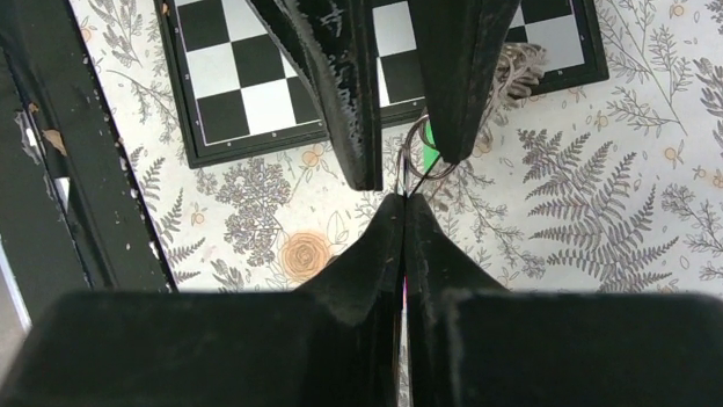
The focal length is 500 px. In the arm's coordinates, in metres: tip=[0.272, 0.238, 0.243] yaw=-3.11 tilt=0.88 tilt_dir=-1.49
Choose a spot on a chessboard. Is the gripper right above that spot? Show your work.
Chessboard: at (248, 115)
Spot straight below the gripper: (427, 165)
Error right in the picture ≈ -0.132 m
Error up in the picture ≈ 0.039 m
Picture right, in the arm's axes = (cos(yaw), sin(yaw)) = (cos(-3.11), sin(-3.11)) = (-1.000, -0.032)
Picture up, in the arm's axes = (-sin(yaw), cos(yaw)) = (0.032, -1.000)
Move = error right × picture right + error up × picture up = -0.132 × (-1.000, -0.032) + 0.039 × (0.032, -1.000) = (0.133, -0.035) m
Target = tip + move = (0.272, 0.238) + (0.133, -0.035) = (0.405, 0.203) m
Length of the move = √(0.133² + (-0.035)²) = 0.138 m
Lined up (within 0.02 m)? 0.138 ≥ 0.02, so no
